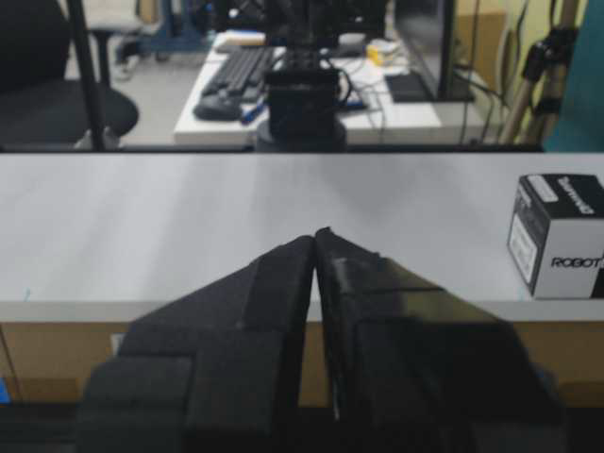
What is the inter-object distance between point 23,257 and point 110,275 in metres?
0.068

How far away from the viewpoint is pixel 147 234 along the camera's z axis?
437mm

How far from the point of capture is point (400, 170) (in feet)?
1.726

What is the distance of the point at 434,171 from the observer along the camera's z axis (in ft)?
1.721

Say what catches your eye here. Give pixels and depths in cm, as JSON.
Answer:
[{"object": "box", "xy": [559, 235], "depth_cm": 34.6}]

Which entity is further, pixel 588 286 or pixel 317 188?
pixel 317 188

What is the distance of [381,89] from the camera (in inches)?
51.41

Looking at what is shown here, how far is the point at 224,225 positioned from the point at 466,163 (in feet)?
0.739

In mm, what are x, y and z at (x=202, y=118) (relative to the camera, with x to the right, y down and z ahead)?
(-176, -211, 1143)

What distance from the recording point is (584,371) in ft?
1.375

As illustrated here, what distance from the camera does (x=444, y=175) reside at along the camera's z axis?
519 mm

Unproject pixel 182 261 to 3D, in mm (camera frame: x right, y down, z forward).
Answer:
(-76, 20, 407)

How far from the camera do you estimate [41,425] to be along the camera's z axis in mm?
413

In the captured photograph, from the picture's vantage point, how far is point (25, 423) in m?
0.415

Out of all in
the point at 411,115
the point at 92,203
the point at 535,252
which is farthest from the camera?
the point at 411,115

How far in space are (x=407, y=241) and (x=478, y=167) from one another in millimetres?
141

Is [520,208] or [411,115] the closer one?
[520,208]

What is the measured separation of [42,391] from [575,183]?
376mm
